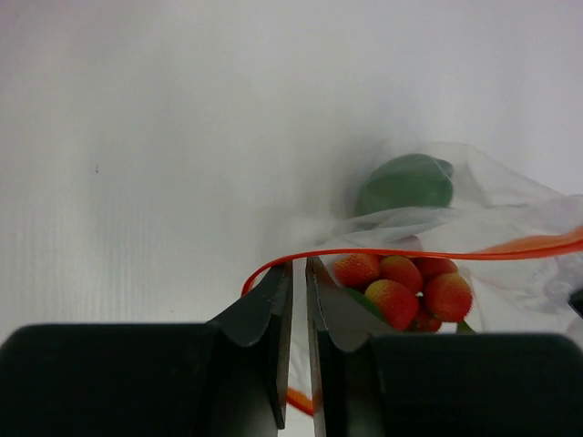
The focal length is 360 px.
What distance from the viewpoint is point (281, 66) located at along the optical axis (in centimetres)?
30.7

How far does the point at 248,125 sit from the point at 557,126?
437 millimetres

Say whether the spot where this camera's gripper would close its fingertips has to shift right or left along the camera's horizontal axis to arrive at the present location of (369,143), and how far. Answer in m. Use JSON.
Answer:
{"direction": "right", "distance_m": 0.070}

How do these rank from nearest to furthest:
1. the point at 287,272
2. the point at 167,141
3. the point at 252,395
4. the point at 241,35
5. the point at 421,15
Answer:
the point at 252,395, the point at 287,272, the point at 167,141, the point at 241,35, the point at 421,15

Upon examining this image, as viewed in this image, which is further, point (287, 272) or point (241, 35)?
point (241, 35)

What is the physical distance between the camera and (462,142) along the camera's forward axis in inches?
15.70

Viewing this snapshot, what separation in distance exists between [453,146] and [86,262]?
36.9 centimetres

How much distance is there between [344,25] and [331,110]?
0.274ft

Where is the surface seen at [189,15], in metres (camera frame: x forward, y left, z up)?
(0.274, 0.083, 0.159)

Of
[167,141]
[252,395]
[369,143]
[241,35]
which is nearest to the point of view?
[252,395]

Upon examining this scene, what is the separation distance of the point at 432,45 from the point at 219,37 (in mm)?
233

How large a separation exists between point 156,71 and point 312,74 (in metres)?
0.13

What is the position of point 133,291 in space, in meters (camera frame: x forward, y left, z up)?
(0.259, 0.119, -0.053)

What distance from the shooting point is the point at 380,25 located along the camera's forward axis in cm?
35.1

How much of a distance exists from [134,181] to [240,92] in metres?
0.11

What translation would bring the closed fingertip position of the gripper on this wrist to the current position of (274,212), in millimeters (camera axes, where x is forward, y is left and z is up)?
(155, 19, 25)

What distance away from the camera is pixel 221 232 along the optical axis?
0.29m

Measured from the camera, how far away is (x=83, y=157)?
0.24 meters

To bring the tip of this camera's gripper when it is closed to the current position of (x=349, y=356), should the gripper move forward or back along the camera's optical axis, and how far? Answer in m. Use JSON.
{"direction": "back", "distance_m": 0.105}

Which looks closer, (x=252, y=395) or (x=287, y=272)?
(x=252, y=395)

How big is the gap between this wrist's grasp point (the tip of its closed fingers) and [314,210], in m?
0.17

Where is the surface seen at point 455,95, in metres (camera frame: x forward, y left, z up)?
(0.394, -0.178, 0.139)

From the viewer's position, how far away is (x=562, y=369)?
3.1cm

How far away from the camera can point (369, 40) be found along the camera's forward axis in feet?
1.13

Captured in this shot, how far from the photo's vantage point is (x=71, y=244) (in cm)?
24.2

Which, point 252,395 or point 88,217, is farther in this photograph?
point 88,217

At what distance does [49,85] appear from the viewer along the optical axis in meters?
0.24
